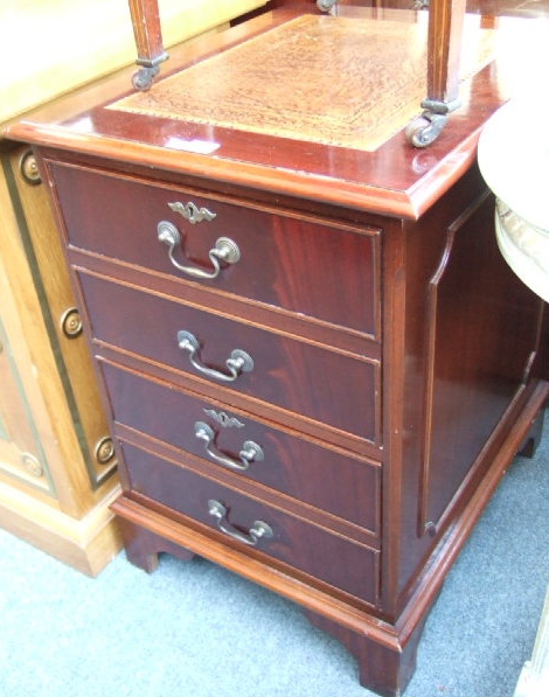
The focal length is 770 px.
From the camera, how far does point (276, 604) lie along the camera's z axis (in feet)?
3.69

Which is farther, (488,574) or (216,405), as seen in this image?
(488,574)

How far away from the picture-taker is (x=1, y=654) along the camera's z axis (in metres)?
1.09

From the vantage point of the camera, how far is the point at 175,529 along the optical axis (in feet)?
3.56

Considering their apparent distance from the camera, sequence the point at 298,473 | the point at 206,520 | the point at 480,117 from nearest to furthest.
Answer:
the point at 480,117, the point at 298,473, the point at 206,520

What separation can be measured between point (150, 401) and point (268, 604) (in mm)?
376

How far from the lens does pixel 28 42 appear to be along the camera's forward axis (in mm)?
918

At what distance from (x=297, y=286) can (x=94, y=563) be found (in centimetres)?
67

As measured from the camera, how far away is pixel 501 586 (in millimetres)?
1112

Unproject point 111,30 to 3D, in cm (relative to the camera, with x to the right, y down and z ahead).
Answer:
(-20, -40, 95)

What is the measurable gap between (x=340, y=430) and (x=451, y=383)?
152 millimetres

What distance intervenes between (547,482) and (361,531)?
54 cm

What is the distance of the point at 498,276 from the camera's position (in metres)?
0.89

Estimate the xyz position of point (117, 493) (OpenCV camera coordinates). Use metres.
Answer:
(-0.24, 0.22, 1.19)

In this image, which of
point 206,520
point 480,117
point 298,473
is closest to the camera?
point 480,117

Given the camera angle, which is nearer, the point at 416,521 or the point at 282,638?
the point at 416,521

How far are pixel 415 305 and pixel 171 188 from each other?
261 mm

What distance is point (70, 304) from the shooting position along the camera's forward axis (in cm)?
102

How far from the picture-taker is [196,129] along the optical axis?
755 millimetres

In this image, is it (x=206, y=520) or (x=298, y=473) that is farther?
(x=206, y=520)

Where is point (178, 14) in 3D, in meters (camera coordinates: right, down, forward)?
(-0.12, -0.43, 0.99)

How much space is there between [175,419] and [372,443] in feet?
0.95

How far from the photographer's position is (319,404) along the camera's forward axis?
79 centimetres
